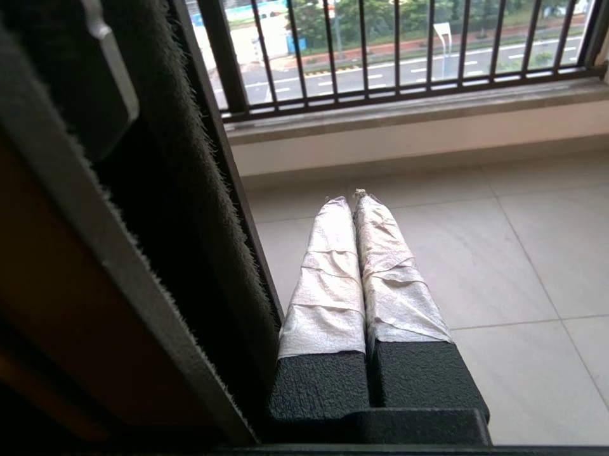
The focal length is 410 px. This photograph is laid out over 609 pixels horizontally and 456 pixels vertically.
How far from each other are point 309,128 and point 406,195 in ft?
1.602

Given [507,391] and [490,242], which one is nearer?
[507,391]

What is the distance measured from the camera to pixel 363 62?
1642 mm

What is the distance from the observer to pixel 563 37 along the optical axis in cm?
158.3

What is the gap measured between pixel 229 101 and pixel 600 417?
1636 millimetres

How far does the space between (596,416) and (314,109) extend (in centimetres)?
139.7

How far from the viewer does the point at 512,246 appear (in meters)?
1.450

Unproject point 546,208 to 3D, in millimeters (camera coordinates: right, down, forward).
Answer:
(935, -73, 1561)

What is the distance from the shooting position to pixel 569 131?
1732 mm

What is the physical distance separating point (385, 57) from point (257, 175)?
728 millimetres

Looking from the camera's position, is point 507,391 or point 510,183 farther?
point 510,183

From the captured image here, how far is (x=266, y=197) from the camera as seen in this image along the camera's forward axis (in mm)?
1837

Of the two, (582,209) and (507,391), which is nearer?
(507,391)

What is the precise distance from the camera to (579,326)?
1189 millimetres

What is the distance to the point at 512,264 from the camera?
138.9cm

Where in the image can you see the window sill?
(417, 108)

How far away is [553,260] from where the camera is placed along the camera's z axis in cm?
137.8

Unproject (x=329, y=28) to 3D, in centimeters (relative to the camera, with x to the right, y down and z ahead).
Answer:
(9.4, -74.8, 155.0)
